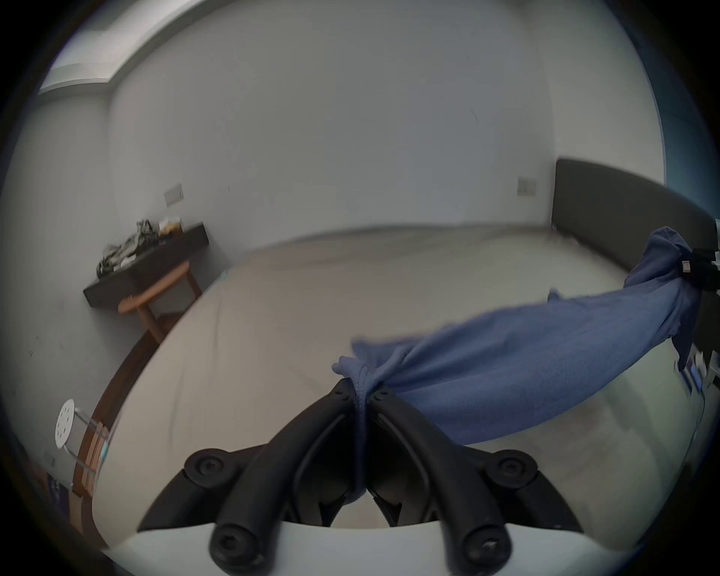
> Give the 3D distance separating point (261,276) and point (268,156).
about 64.4 cm
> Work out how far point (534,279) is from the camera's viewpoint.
about 53.6 cm
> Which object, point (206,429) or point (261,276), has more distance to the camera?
point (261,276)
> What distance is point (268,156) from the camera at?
about 89.8 cm
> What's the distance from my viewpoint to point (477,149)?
about 88.8 cm
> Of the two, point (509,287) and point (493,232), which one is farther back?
point (493,232)
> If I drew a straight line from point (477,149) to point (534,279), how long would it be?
about 81.7 cm
